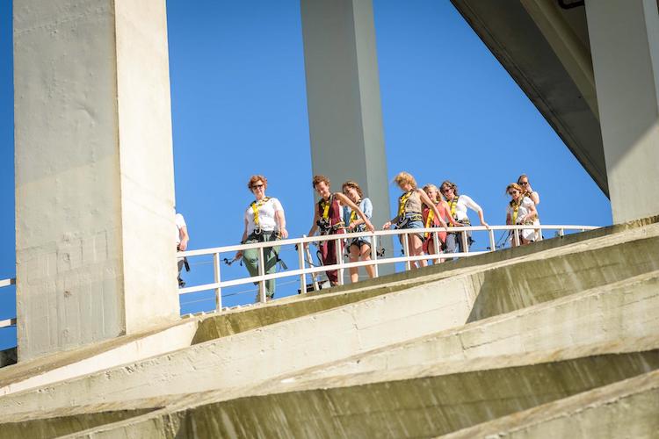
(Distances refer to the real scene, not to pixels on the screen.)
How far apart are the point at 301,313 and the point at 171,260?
2106mm

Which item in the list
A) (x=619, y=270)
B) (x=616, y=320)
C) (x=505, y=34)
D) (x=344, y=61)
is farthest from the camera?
(x=505, y=34)

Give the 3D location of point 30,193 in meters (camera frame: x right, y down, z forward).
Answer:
(-2.63, -0.23, 9.39)

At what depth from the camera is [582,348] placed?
366cm

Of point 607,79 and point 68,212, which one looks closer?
point 68,212

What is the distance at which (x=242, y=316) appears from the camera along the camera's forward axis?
826 centimetres

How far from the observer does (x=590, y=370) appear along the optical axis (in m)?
3.52

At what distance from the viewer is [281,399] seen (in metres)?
4.26

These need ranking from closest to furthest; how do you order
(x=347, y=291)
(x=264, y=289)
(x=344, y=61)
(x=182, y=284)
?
(x=347, y=291) < (x=264, y=289) < (x=182, y=284) < (x=344, y=61)

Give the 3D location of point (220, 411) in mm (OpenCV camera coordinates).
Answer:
(-451, 798, 4434)

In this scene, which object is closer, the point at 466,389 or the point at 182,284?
the point at 466,389

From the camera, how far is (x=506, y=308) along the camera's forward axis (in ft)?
22.1

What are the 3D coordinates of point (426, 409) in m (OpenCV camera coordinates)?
(0.35, 0.69, 3.87)

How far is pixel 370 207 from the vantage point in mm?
13195

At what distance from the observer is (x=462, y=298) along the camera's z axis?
6.78m

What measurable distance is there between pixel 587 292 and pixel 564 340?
0.26 m

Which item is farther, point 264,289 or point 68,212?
point 264,289

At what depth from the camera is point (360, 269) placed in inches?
586

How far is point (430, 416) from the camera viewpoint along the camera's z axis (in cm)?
387

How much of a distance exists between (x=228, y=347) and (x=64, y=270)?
3.27 metres

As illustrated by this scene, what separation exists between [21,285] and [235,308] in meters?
1.93

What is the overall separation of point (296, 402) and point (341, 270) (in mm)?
7654

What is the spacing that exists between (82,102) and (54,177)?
0.70 m
